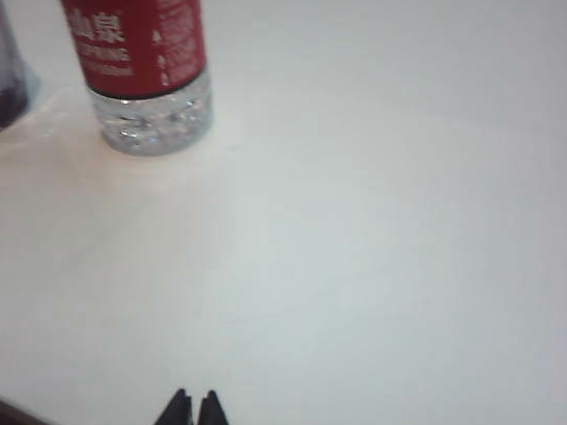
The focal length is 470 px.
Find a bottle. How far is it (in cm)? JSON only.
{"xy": [137, 31], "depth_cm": 19.9}
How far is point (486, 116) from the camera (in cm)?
25.7
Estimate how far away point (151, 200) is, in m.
0.226
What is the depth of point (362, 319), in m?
0.178
